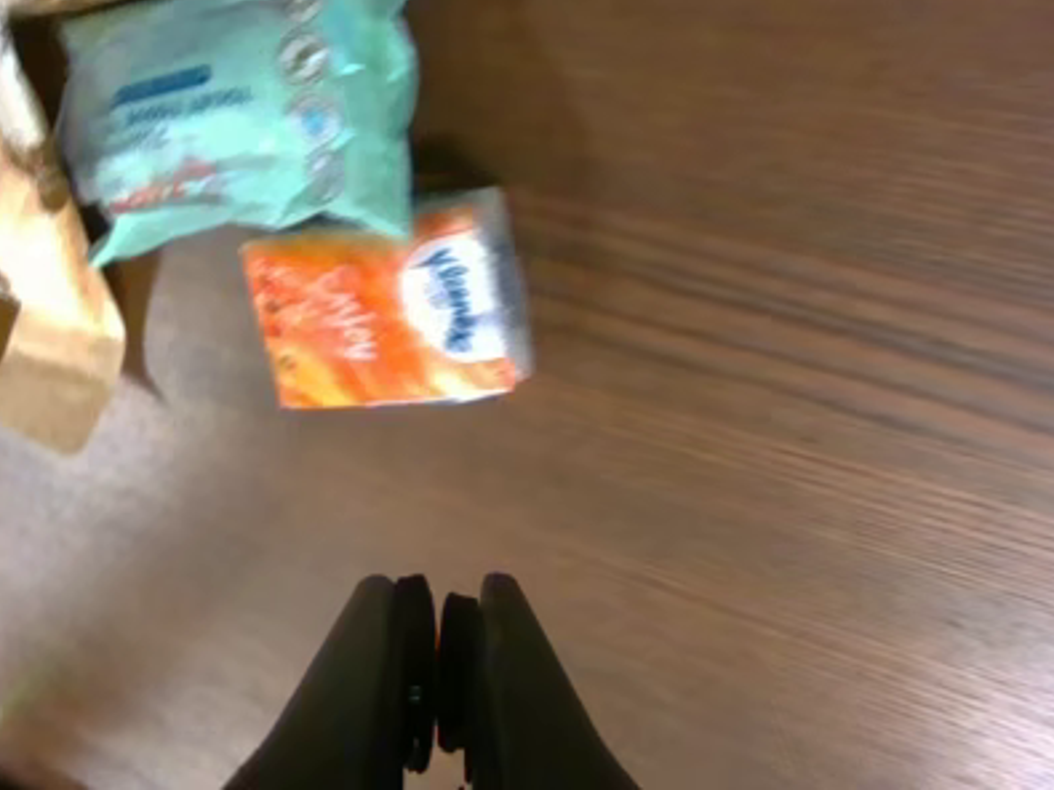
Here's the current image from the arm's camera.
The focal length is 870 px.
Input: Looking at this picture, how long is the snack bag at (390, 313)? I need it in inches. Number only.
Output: 3.0
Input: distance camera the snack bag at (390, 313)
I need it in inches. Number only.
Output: 9.2
